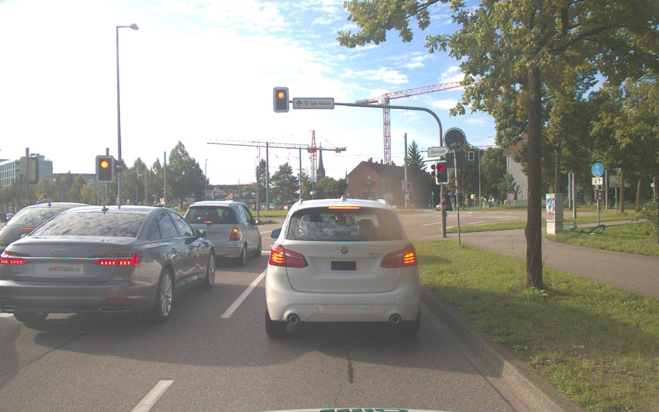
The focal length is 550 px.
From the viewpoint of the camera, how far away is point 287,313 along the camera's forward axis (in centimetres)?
582

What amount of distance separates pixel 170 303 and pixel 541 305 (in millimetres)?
4850

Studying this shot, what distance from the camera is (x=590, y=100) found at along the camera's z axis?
3142 centimetres

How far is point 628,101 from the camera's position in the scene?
12382mm

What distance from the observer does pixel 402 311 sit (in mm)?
5751

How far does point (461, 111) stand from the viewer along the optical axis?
9623 millimetres

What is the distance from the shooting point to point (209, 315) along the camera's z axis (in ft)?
25.0

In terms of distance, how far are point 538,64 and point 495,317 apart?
3.70m

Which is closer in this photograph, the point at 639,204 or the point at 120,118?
the point at 639,204

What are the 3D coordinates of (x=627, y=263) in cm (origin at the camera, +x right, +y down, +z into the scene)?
(610, 121, 1156)

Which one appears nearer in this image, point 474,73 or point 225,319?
point 225,319

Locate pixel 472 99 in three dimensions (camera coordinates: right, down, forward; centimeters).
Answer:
(241, -173, 971)

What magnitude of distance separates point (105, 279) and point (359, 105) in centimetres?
1844

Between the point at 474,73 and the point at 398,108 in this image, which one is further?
the point at 398,108

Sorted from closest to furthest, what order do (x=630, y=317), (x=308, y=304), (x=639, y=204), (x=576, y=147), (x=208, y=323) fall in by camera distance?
(x=308, y=304) → (x=630, y=317) → (x=208, y=323) → (x=639, y=204) → (x=576, y=147)

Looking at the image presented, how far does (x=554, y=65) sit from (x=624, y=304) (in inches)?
165

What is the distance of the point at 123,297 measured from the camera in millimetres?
6242

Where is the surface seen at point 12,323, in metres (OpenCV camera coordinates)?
(-3.60, 1.28, 6.18)

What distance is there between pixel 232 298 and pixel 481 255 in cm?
710

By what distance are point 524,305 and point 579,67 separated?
4986 mm

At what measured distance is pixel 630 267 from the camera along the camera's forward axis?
1091 centimetres

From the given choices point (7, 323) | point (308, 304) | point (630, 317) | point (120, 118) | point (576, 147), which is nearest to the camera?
point (308, 304)

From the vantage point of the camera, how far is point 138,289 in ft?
20.7
